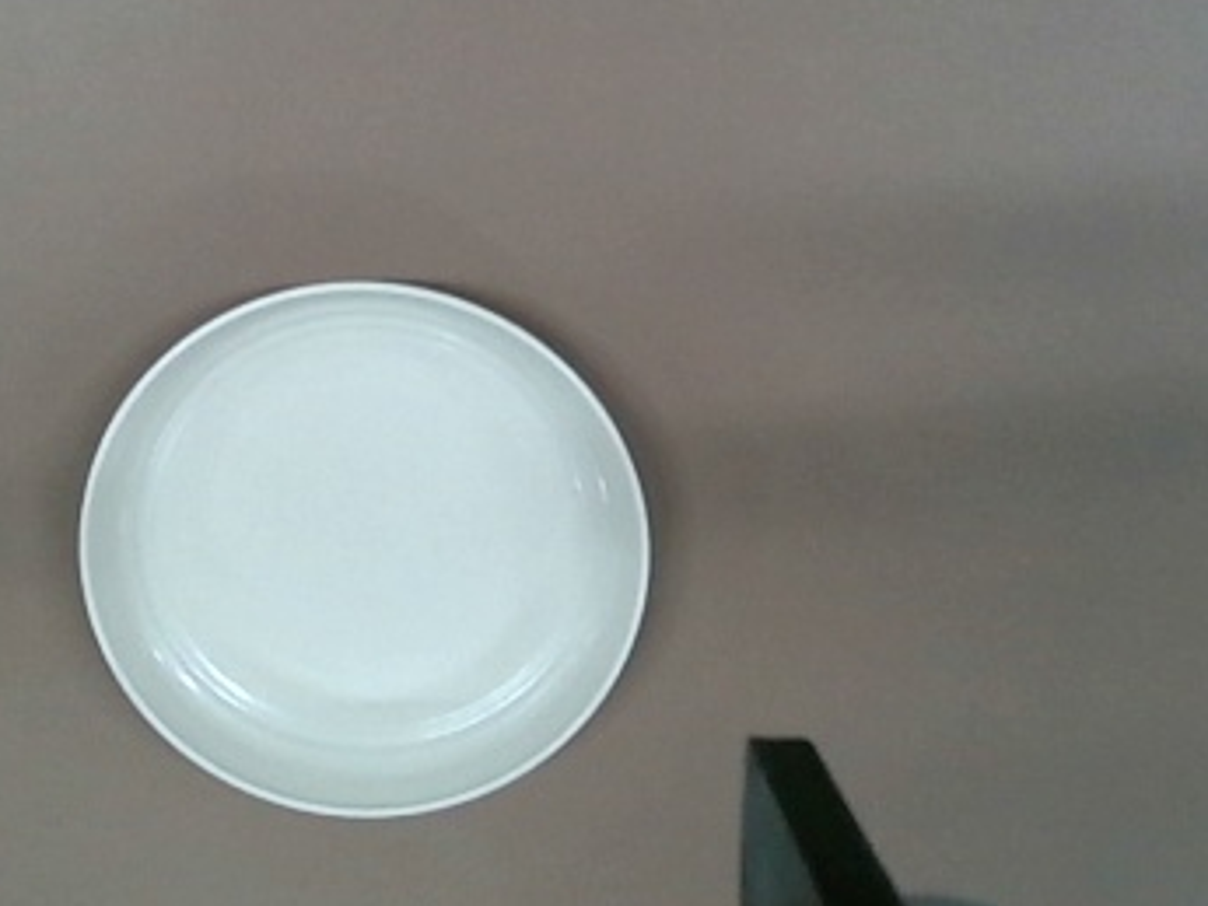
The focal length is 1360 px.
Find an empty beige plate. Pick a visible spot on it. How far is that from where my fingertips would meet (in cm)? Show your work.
Where the fingertips would meet: at (357, 768), depth ≈ 16.4 cm
Empty beige plate: at (365, 550), depth ≈ 49.3 cm
Forward = object depth − fingertip depth = 49.3 − 16.4 = 32.9 cm
Right of the fingertips ≈ -1.8 cm
Down from the fingertips ≈ 4.1 cm
Distance = √(forward² + right² + down²) = √(32.9² + (-1.8)² + 4.1²) = 33.2 cm
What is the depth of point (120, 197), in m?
0.475
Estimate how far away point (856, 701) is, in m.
0.504
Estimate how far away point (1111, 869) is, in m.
0.514
